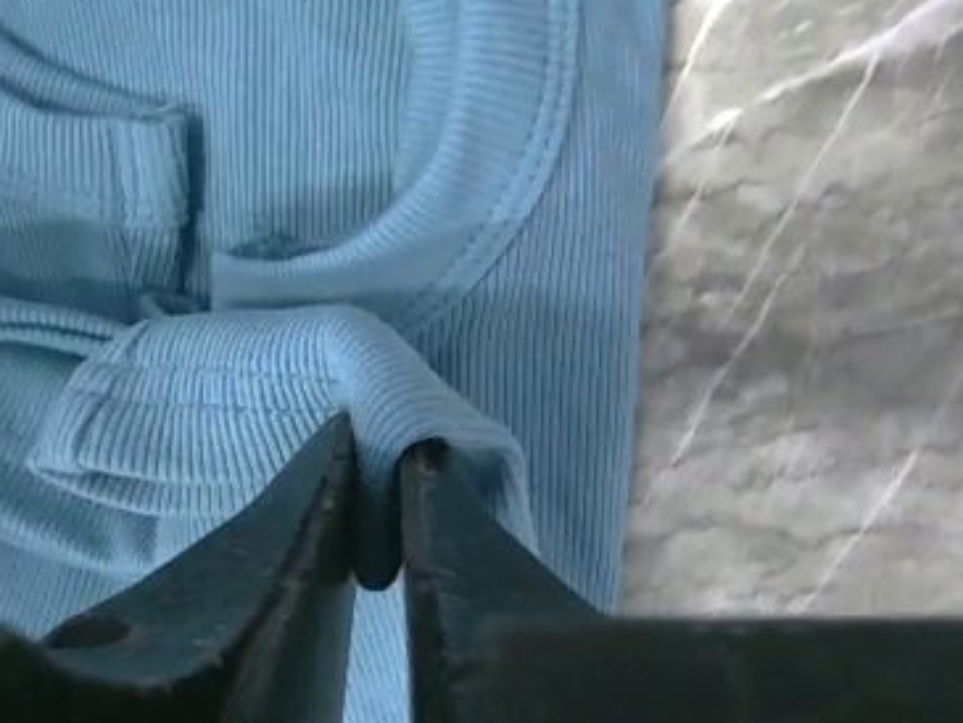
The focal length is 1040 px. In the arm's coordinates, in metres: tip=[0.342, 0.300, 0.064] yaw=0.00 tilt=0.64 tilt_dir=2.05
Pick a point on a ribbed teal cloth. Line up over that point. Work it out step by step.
Ribbed teal cloth: at (199, 35)
Going straight down, the gripper lands at: (445, 368)
Offset right in the image ≈ -0.052 m
Offset up in the image ≈ 0.054 m
Image right, in the arm's axes = (cos(yaw), sin(yaw)) = (cos(0.00), sin(0.00)) = (1.000, 0.000)
Image up, in the arm's axes = (-sin(yaw), cos(yaw)) = (0.000, 1.000)
Move = offset right * image right + offset up * image up = -0.052 * (1.000, 0.000) + 0.054 * (0.000, 1.000) = (-0.052, 0.054) m
Target = tip + move = (0.342, 0.300) + (-0.052, 0.054) = (0.290, 0.354) m
Length of the move = sqrt((-0.052)^2 + 0.054^2) = 0.075 m
Already lined up (within 0.02 m)? 0.075 >= 0.02, so no
